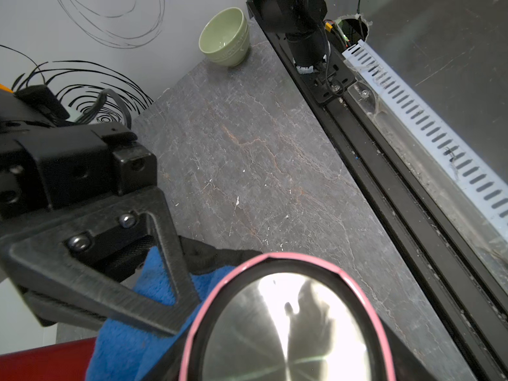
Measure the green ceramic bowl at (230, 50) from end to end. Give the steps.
Real size: about 10.6 cm
Edge pixels: (208, 58), (246, 20)
Apparent size = sqrt((246 - 208)^2 + (58 - 20)^2) = 54 px
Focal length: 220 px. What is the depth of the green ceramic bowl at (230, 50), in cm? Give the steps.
Distance = focal length * real size / apparent size = 220 * 10.6 / 54 = 43.2 cm
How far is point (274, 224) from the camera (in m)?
0.352
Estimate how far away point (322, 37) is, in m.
0.369
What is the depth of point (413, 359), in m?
0.067
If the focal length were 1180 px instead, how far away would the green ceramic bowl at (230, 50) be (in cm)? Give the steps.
Distance = focal length * real size / apparent size = 1180 * 10.6 / 54 = 231.6 cm
